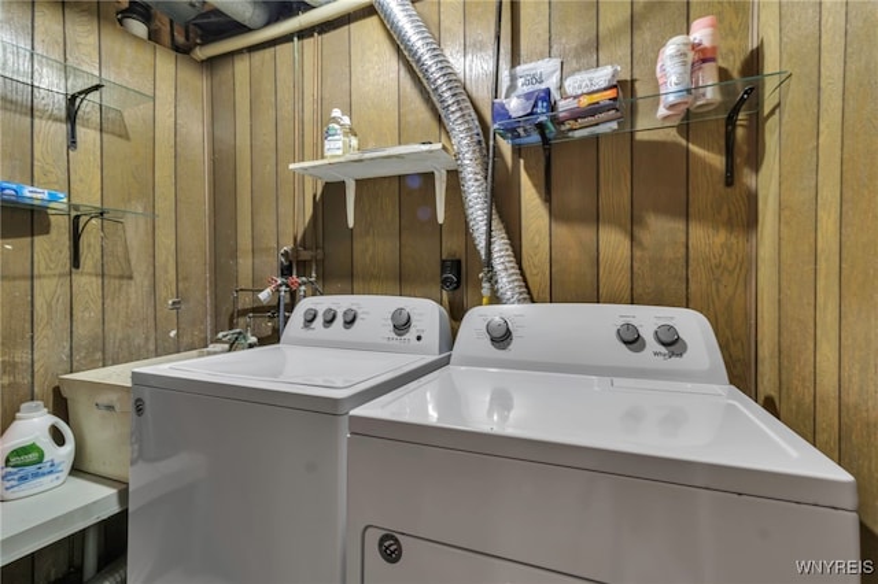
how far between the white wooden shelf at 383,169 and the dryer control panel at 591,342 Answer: 2.8 ft
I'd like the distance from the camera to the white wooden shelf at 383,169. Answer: 5.3 ft
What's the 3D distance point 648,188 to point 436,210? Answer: 2.1 ft
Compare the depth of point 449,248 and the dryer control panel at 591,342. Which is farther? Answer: Point 449,248
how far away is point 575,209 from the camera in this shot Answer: 4.8 ft
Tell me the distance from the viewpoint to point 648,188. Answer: 4.5 ft
